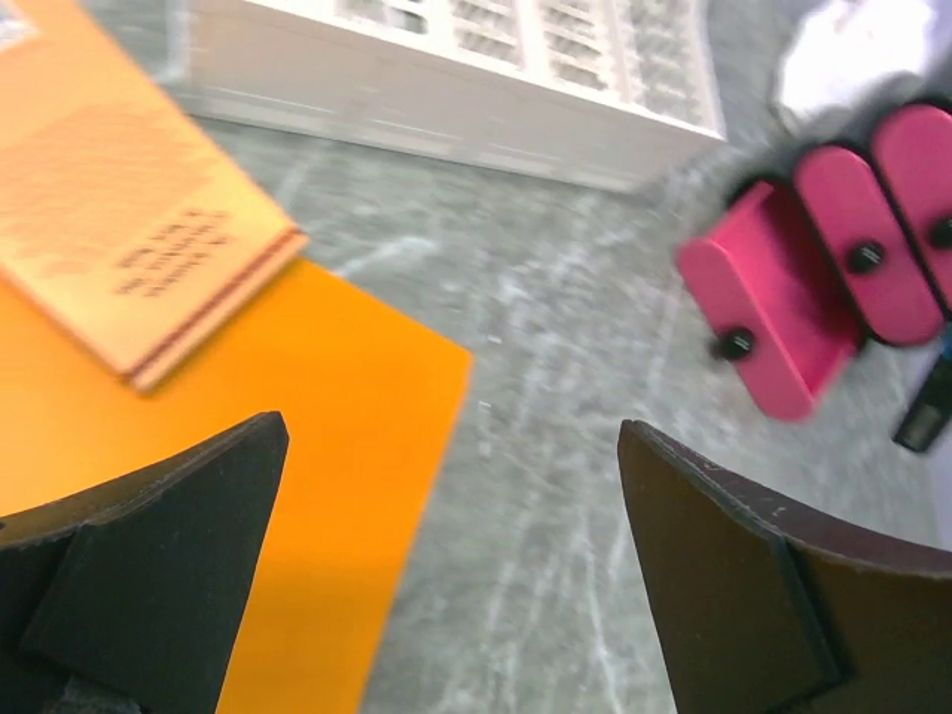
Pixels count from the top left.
Horizontally in the image, the orange folder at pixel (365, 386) is, relative to the tan book, to the right.
Toward the tan book, the orange folder must move in the image in this vertical direction: up.
